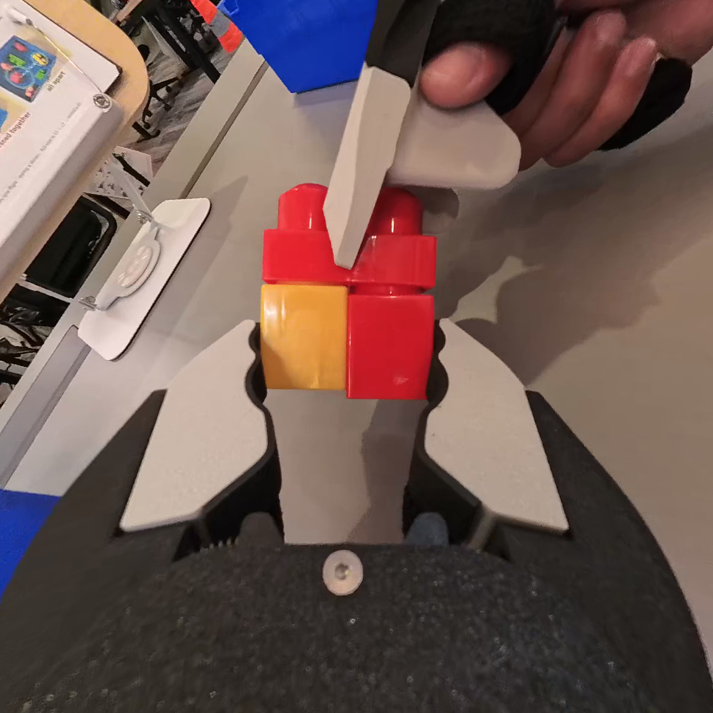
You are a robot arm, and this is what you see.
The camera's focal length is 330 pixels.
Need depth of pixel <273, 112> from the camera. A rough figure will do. 41 cm or so.
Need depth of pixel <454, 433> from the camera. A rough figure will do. 8 cm or so.
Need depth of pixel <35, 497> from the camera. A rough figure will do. 28 cm or so.
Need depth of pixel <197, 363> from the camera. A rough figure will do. 10 cm or so.
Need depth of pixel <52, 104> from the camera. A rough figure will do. 26 cm or so.
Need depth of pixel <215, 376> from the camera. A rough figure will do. 9 cm or so.
